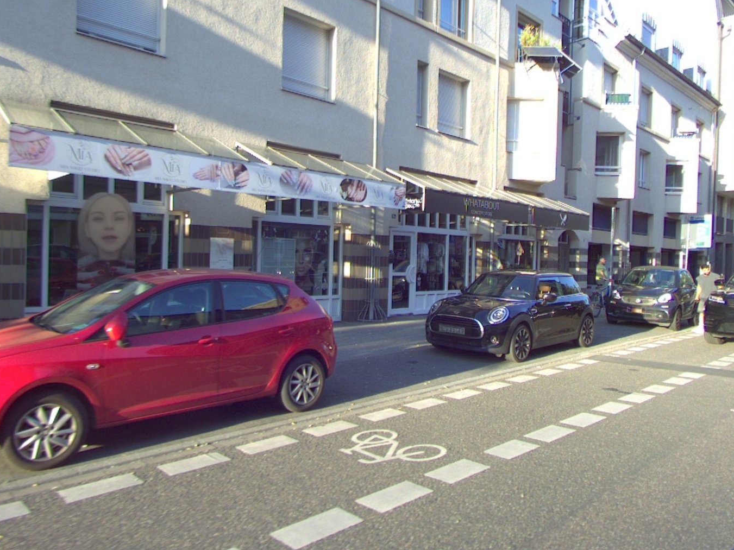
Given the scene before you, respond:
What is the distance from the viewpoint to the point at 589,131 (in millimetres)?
20839

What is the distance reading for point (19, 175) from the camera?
7.73 metres

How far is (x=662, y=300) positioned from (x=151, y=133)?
12.4 m

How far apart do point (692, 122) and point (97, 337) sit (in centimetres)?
3261

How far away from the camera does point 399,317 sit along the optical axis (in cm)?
1343

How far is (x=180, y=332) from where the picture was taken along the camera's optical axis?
15.4 ft

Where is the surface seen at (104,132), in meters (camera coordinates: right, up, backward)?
(-4.37, 2.27, -8.65)

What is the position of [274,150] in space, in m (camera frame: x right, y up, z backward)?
(-1.87, 2.42, -10.70)

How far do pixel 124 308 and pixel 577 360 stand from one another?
715 cm

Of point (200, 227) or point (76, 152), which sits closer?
point (76, 152)

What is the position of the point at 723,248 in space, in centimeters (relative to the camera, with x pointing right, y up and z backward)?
(2209, 162, -3502)

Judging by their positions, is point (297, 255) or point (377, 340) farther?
point (297, 255)

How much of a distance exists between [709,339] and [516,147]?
7.97 m

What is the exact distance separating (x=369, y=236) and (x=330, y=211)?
1182mm

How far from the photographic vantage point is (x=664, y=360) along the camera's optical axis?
29.8 ft

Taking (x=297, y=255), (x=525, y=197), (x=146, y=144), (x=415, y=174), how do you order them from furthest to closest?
(x=525, y=197) → (x=415, y=174) → (x=297, y=255) → (x=146, y=144)

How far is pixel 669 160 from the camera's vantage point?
26882 mm

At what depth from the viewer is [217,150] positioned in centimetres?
1002

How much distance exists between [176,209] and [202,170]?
1.60 meters

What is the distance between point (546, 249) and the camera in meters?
19.2

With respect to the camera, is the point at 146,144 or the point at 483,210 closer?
the point at 146,144

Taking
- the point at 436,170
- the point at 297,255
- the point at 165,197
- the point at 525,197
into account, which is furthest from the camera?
the point at 525,197

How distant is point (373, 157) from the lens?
12848mm
